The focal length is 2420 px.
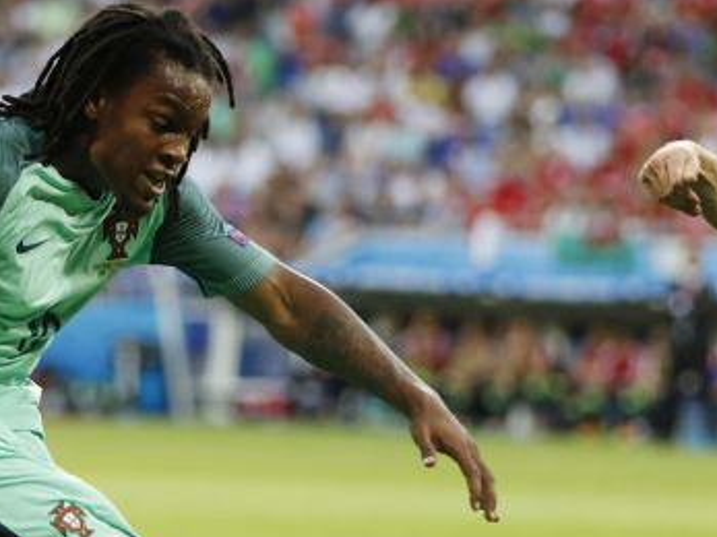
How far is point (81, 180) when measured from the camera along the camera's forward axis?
5267 mm

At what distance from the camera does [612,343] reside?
33486 millimetres

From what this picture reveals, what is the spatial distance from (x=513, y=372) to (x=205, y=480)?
11711mm

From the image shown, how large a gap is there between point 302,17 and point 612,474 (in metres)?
16.9

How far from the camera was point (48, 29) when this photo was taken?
42.5 m

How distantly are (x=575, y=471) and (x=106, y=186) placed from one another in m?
20.8

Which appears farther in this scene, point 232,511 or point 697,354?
point 697,354

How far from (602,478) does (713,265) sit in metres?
8.10

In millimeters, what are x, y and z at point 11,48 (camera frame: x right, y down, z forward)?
(-6018, -3813, 42799)

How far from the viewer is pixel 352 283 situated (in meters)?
33.6

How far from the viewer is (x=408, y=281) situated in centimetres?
3362

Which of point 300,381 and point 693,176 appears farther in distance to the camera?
point 300,381

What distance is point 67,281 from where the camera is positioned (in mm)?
5314

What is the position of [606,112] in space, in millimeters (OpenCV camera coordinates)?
(3726, -2347, 36360)

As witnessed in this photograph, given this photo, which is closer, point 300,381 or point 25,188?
point 25,188

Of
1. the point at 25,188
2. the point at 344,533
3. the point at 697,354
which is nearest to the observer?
the point at 25,188

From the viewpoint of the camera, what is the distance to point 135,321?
34.9 metres

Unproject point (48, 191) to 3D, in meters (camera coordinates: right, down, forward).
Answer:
(-0.66, -0.16, 5.20)

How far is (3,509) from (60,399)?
100 ft

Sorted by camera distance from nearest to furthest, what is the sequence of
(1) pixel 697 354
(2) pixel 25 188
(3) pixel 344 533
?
(2) pixel 25 188 → (3) pixel 344 533 → (1) pixel 697 354

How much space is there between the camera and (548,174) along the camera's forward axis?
35.2 meters

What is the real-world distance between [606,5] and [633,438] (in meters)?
8.01

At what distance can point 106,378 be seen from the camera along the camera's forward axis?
3499 centimetres
